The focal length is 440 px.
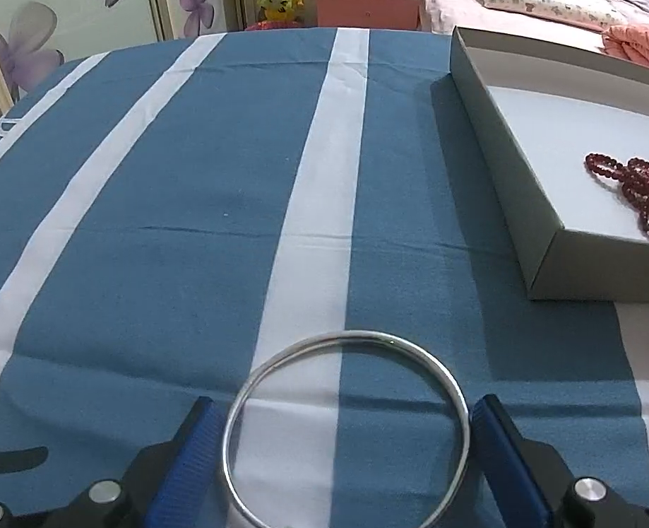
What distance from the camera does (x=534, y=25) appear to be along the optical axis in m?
1.277

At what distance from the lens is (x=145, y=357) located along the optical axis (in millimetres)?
136

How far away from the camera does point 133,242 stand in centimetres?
17.5

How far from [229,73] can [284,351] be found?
23.2 centimetres

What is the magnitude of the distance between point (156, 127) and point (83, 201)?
0.231 feet

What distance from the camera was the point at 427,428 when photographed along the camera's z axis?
0.380ft

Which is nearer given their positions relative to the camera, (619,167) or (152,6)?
(619,167)

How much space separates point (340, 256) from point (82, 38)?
1088 mm

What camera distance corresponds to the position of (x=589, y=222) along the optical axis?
17.0 centimetres

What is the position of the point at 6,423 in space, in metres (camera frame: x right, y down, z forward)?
(-0.116, 0.054, 0.118)

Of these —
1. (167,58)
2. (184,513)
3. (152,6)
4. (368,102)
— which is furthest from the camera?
(152,6)

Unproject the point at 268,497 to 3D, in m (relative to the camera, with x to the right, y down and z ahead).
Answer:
(-0.016, 0.062, 0.105)

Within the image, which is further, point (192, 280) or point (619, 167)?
point (619, 167)

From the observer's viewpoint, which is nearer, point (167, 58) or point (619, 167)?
point (619, 167)

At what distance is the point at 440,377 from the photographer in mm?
126

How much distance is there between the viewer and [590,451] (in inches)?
4.14

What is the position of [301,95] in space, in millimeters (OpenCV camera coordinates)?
(-15, -104, 255)

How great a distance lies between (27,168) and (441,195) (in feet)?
0.827

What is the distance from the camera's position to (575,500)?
63 millimetres

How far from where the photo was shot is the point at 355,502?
103 millimetres

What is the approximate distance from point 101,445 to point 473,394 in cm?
11.7

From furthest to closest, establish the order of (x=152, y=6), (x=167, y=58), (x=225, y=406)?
(x=152, y=6) > (x=167, y=58) > (x=225, y=406)

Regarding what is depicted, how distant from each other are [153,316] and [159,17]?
4.694 ft
